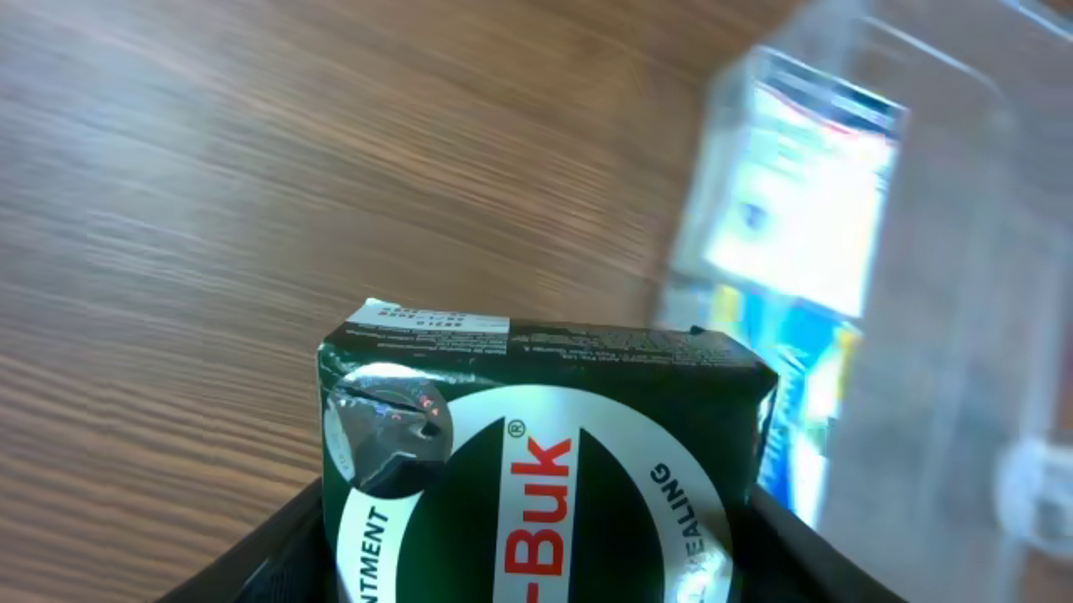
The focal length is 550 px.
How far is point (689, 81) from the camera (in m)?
0.28
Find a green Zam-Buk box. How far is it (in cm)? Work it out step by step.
Position in the image: (542, 446)
Edge pixels: (324, 451), (760, 451)
Size in the image = 760 - 324 = 436 px
Actual size ≈ 5.8 cm
Distance = focal length * actual size / size in the image = 550 * 5.8 / 436 = 7.3 cm
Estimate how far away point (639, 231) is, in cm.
27.4
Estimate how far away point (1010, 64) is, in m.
0.35
